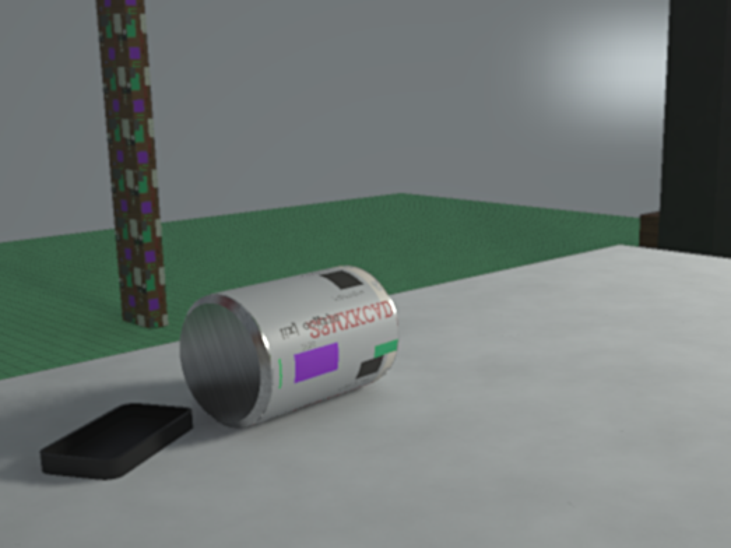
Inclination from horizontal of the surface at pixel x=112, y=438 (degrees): 0 deg
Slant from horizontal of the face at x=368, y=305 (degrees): 56 deg
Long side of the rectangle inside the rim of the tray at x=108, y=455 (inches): 3.1 in
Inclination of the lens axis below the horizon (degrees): 11 deg
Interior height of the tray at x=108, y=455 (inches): 0.3 in
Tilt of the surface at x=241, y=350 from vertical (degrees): 0 deg
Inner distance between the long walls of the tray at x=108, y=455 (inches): 1.6 in
